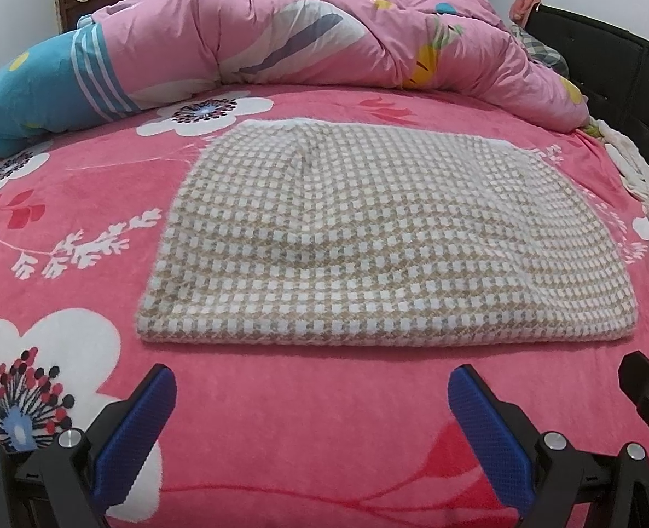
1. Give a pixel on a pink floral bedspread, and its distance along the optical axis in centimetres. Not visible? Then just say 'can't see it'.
x=319, y=433, 18 centimetres
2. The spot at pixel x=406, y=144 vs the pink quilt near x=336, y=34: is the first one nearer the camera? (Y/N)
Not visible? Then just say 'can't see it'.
Y
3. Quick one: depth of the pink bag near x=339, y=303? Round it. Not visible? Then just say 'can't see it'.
can't see it
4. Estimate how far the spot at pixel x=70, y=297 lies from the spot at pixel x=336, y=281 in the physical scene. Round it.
The distance is about 23 centimetres.
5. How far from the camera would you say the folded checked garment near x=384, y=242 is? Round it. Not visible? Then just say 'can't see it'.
25 centimetres, roughly.
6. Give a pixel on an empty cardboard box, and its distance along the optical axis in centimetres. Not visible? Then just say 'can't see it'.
can't see it
